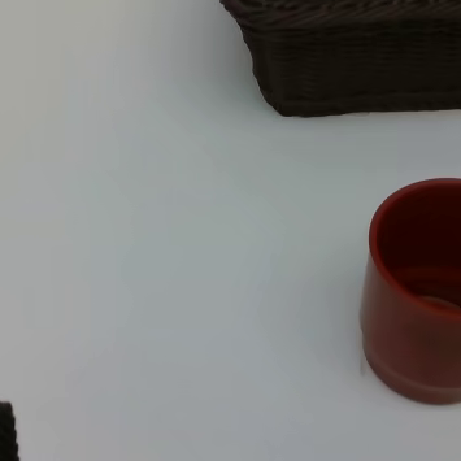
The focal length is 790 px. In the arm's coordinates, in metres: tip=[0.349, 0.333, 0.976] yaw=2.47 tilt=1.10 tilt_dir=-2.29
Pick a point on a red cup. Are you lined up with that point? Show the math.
Red cup: pixel (460, 290)
Spot straight below the gripper: below the picture
Error right in the picture ≈ 0.146 m
Error up in the picture ≈ 0.200 m
Picture right, in the arm's axes = (cos(yaw), sin(yaw)) = (cos(2.47), sin(2.47)) = (-0.783, 0.622)
Picture up, in the arm's axes = (-sin(yaw), cos(yaw)) = (-0.622, -0.783)
Move = error right · picture right + error up · picture up = 0.146 · (-0.783, 0.622) + 0.200 · (-0.622, -0.783) = (-0.239, -0.066) m
Target = tip + move = (0.349, 0.333) + (-0.239, -0.066) = (0.110, 0.267) m
Distance to move = √((-0.239)² + (-0.066)²) = 0.248 m
Lined up (within 0.02 m)? 0.248 ≥ 0.02, so no
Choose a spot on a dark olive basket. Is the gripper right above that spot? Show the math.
Dark olive basket: pixel (439, 30)
Spot straight below the gripper: below the picture
Error right in the picture ≈ 0.142 m
Error up in the picture ≈ 0.357 m
Picture right, in the arm's axes = (cos(yaw), sin(yaw)) = (cos(2.47), sin(2.47)) = (-0.783, 0.622)
Picture up, in the arm's axes = (-sin(yaw), cos(yaw)) = (-0.622, -0.783)
Move = error right · picture right + error up · picture up = 0.142 · (-0.783, 0.622) + 0.357 · (-0.622, -0.783) = (-0.333, -0.191) m
Target = tip + move = (0.349, 0.333) + (-0.333, -0.191) = (0.016, 0.142) m
Distance to move = √((-0.333)² + (-0.191)²) = 0.384 m
Lined up (within 0.02 m)? 0.384 ≥ 0.02, so no
